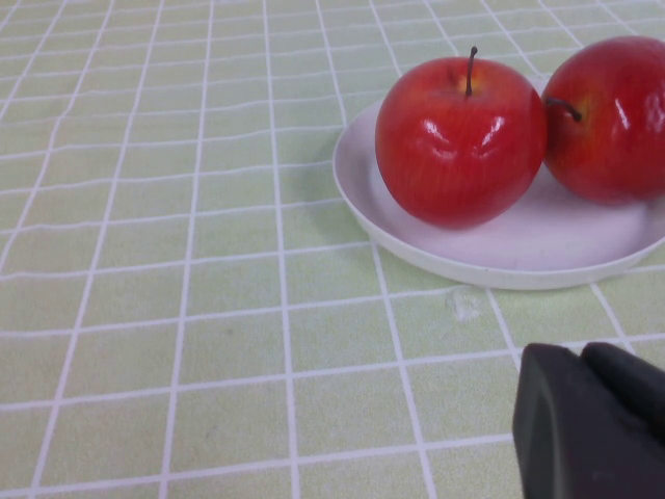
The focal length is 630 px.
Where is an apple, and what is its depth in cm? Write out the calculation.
Position in the image: (459, 141)
Edges: (414, 215), (503, 65)
Span in the image = sqrt((503 - 414)**2 + (215 - 65)**2) = 174 px
True span ~ 8.1 cm
Depth = focal length * true span / span in the image = 630 * 8.1 / 174 = 29.3 cm
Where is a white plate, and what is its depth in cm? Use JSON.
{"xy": [519, 256], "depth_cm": 30.5}
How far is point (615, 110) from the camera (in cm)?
27.2
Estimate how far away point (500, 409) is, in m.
0.24
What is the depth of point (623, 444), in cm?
7.8
